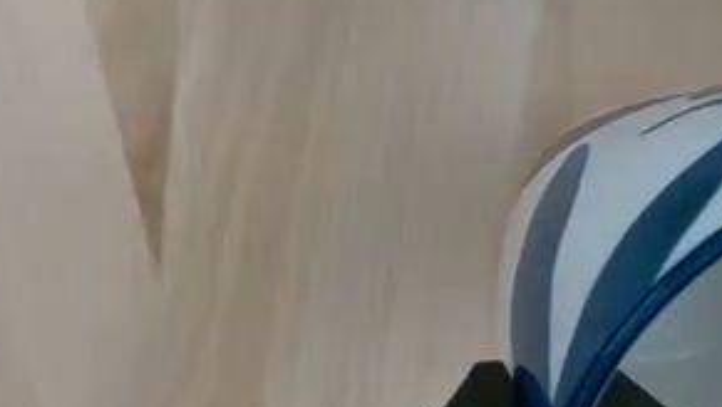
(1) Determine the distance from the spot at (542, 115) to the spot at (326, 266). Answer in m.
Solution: Approx. 0.081 meters
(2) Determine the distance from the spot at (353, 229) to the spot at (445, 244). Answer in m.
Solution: Approx. 0.029 meters
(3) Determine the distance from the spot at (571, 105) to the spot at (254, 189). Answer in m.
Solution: Approx. 0.100 meters
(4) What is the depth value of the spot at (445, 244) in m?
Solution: Approx. 0.249 meters
